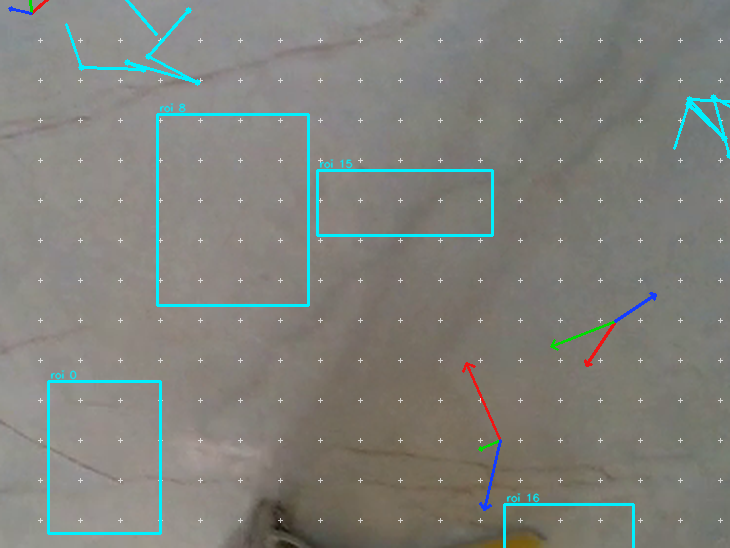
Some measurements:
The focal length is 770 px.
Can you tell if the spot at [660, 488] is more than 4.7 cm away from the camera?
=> Yes
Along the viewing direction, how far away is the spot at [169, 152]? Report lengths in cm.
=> 9.4 cm
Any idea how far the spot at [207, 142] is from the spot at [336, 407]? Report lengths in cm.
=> 3.6 cm
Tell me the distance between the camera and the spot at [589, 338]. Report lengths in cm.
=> 8.7 cm
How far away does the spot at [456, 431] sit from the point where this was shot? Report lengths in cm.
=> 9.3 cm
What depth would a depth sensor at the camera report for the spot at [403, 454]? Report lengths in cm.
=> 9.6 cm
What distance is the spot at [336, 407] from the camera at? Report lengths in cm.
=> 9.7 cm
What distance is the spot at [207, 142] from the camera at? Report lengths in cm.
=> 9.2 cm
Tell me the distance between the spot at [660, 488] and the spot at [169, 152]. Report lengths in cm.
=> 6.9 cm
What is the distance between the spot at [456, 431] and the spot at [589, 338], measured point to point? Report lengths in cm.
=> 1.9 cm
